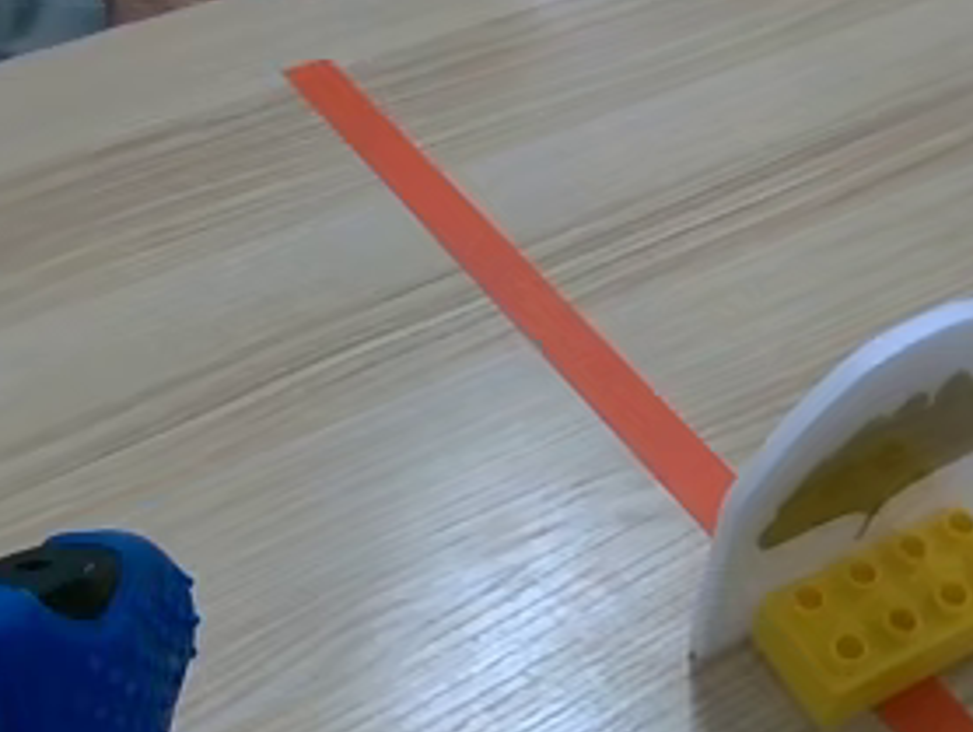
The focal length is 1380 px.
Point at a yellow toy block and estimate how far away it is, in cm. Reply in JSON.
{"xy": [936, 593], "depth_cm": 33.9}
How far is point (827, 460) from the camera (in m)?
0.304
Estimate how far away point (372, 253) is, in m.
0.454
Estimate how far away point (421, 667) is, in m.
0.349
